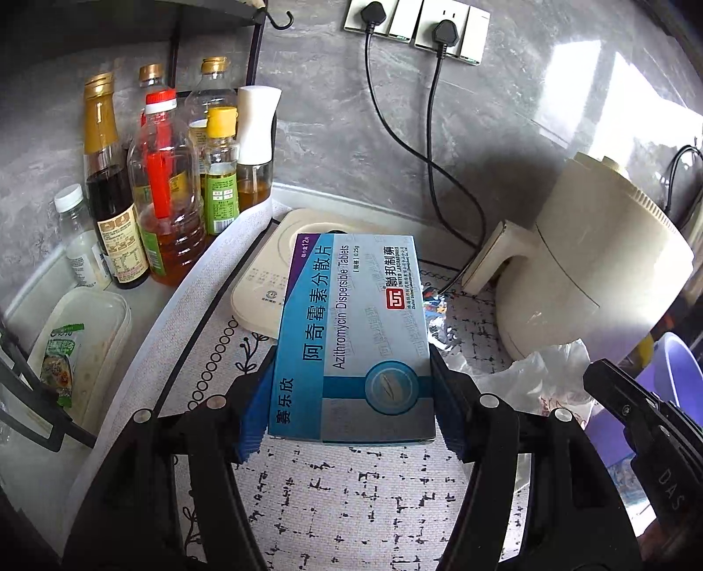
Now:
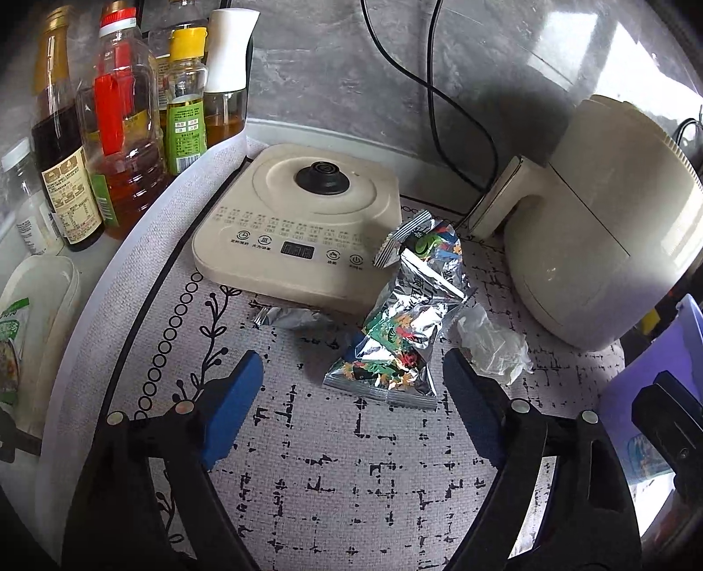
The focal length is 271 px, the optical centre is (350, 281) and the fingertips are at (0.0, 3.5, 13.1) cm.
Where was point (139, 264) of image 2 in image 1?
[186, 310]
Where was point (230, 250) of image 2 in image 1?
[261, 306]
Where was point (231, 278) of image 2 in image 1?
[260, 328]
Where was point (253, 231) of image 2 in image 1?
[279, 291]
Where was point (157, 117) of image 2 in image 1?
[199, 189]
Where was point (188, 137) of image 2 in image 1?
[224, 204]
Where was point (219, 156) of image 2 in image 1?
[250, 219]
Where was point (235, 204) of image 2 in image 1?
[264, 267]
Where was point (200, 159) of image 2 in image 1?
[233, 222]
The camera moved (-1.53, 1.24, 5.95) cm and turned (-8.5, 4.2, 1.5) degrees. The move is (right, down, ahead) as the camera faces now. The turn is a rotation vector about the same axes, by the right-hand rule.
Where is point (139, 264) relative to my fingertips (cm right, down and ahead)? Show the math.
Match in image 1: (186, 310)
Lens distortion: too large to triangulate
Depth ≈ 16.8 cm
Right of the camera ≈ -16.9 cm
Down from the camera ≈ -1.3 cm
Offset = (right, down, depth) − fingertips = (-16.9, -1.3, 16.8) − (0.0, 3.5, 13.1) = (-16.9, -4.8, 3.7) cm
If I closed now, would that point be between the fingertips? no
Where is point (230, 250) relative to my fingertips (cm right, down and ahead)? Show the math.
Match in image 1: (261, 306)
Lens distortion: too large to triangulate
Depth ≈ 18.3 cm
Right of the camera ≈ -8.7 cm
Down from the camera ≈ -2.2 cm
Offset = (right, down, depth) − fingertips = (-8.7, -2.2, 18.3) − (0.0, 3.5, 13.1) = (-8.7, -5.7, 5.2) cm
If I closed now, would that point be between the fingertips? no
